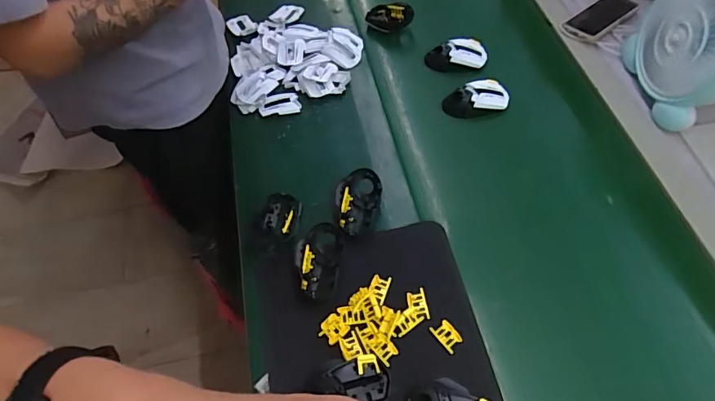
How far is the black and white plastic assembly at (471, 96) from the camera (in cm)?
87.1
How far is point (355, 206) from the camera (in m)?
0.742
